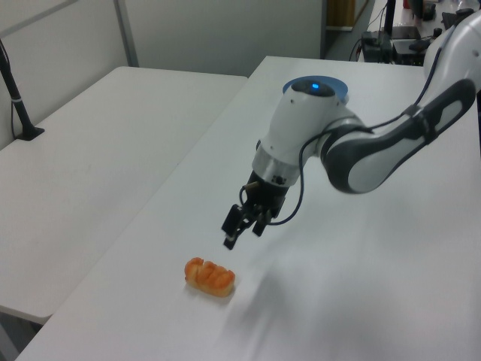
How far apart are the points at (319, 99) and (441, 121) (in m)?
0.189
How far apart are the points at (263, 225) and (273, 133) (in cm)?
23.7
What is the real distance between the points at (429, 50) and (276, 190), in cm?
34.0
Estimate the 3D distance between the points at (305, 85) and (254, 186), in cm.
20.1
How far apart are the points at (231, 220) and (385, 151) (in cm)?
29.5
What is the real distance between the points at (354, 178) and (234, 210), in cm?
22.5
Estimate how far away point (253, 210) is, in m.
0.841
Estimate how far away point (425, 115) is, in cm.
68.9
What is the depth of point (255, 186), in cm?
81.9
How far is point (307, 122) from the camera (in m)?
0.731
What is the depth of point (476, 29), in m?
0.704
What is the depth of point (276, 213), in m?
0.930
